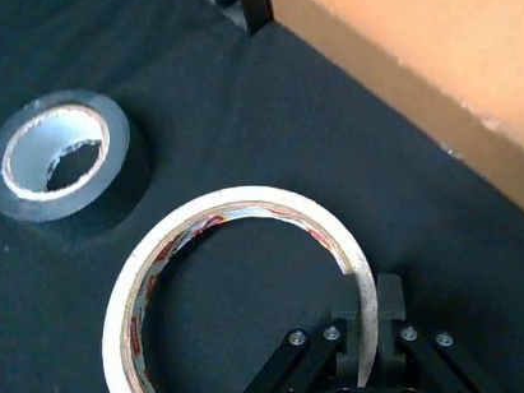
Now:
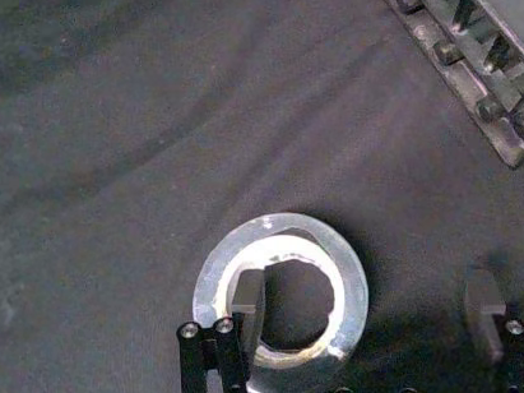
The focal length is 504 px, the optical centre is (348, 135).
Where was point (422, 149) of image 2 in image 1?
[179, 42]
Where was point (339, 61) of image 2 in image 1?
[103, 1]
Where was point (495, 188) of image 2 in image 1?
[241, 51]
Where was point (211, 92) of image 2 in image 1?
out of view
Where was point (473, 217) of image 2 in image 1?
[226, 76]
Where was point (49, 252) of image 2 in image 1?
out of view
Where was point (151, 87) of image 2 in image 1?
out of view
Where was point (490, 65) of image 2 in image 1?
out of view
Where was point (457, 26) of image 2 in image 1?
out of view
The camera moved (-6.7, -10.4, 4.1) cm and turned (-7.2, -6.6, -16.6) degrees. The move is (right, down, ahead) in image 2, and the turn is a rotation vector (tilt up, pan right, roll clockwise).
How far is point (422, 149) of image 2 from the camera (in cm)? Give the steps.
Same point in image 1: (179, 42)
Lens distortion: small
Corrected for the turn = (179, 42) rotated by (7.2, 6.6, 16.6) degrees = (278, -58)
Shift in y = -58 − 149 = -207 px
Pixels from centre = -58 − 135 = -193 px
Depth = (focal length × move down − pixels from centre × move ahead) / shift = (504 × (-10.4) − (-193) × 4.1) / (-207) = (-5241.6 − (-791.3)) / (-207) = -4450.3 / (-207) = 21.5 cm
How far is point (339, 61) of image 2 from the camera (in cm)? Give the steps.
Same point in image 1: (103, 1)
Lens distortion: small
Corrected for the turn = (103, 1) rotated by (7.2, 6.6, 16.6) degrees = (217, -119)
Shift in y = -119 − 61 = -180 px
Pixels from centre = -119 − 135 = -254 px
Depth = (focal length × move down − pixels from centre × move ahead) / shift = (504 × (-10.4) − (-254) × 4.1) / (-180) = (-5241.6 − (-1041.4)) / (-180) = -4200.2 / (-180) = 23.3 cm
